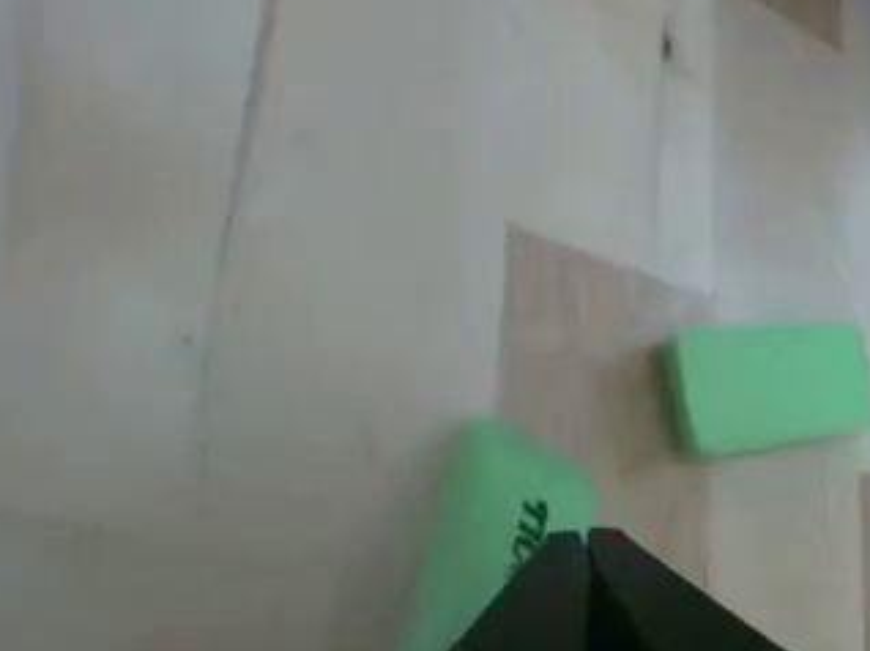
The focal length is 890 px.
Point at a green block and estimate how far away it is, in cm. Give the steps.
Pixel: (772, 384)
Edge pixels: (762, 327), (781, 443)
Span in pixels = sqrt((781 - 762)**2 + (443 - 327)**2) = 118 px
Physical span ~ 2.1 cm
Depth = focal length * physical span / span in pixels = 890 * 2.1 / 118 = 15.8 cm
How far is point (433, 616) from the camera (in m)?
0.122
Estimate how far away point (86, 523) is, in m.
0.101
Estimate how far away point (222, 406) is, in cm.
11.3
